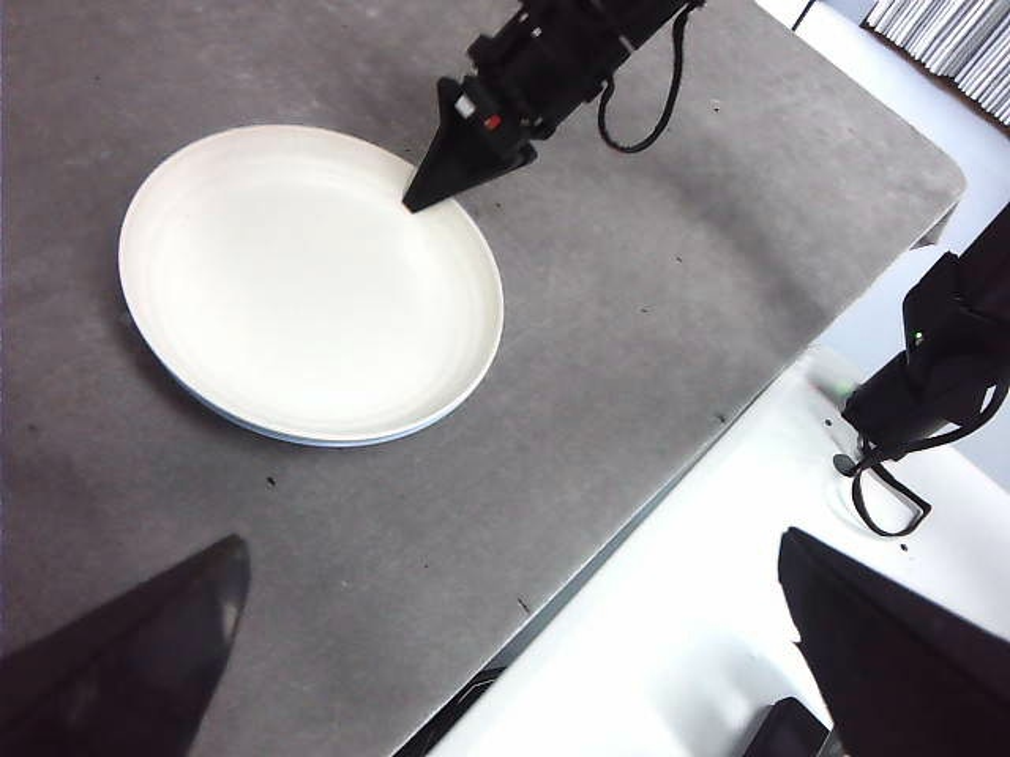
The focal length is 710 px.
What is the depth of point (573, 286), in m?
0.564
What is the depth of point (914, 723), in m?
0.086
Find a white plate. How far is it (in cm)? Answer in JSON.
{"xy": [306, 286], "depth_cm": 45.3}
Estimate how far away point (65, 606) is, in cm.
34.0
